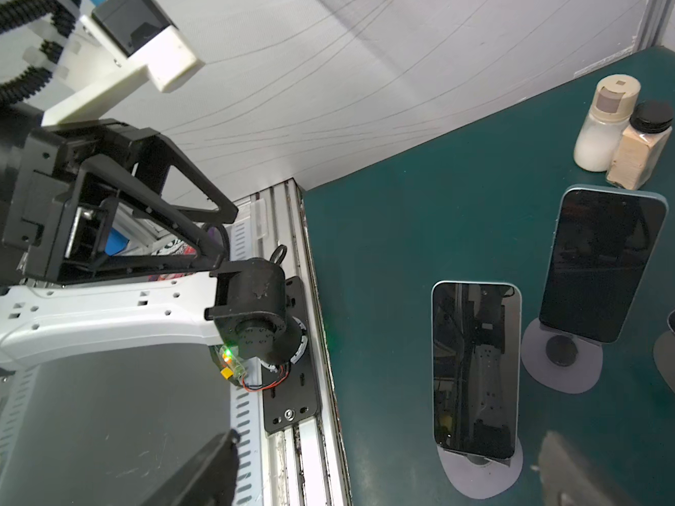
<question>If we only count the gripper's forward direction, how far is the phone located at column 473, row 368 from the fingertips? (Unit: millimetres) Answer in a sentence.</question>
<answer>For the fingertips to be even with the phone located at column 473, row 368, the arm must advance 156 mm.</answer>
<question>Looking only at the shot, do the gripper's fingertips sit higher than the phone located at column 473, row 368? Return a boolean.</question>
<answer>False.</answer>
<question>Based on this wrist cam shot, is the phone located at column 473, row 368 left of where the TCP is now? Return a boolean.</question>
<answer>False</answer>
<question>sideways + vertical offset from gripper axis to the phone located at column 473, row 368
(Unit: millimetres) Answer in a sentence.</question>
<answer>The alignment correction needed for the phone located at column 473, row 368 in the gripper's frame is 74 mm right and 121 mm down.</answer>
